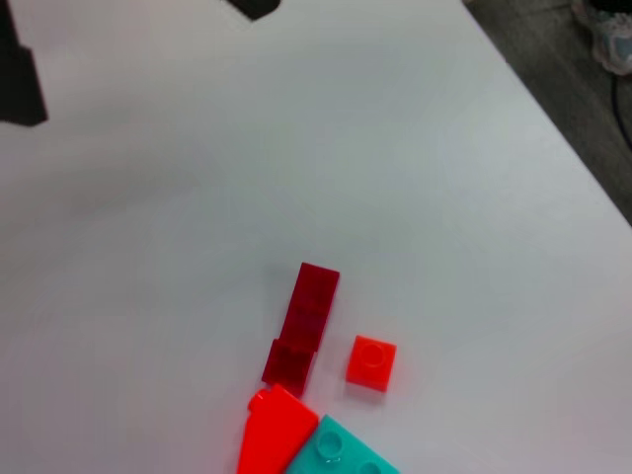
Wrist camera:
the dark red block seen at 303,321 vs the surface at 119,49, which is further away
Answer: I'd go with the surface at 119,49.
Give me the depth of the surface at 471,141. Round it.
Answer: About 27cm.
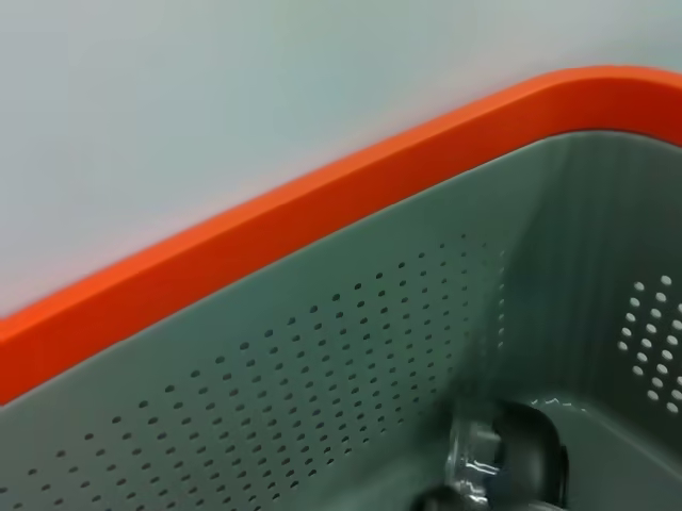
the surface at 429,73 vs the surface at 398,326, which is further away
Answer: I'd go with the surface at 398,326.
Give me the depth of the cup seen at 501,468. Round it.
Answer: About 27cm.
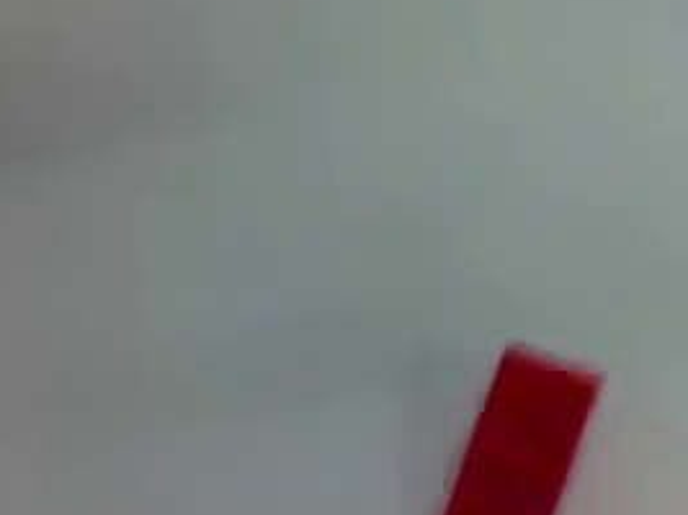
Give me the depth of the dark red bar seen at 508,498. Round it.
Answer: About 22cm.
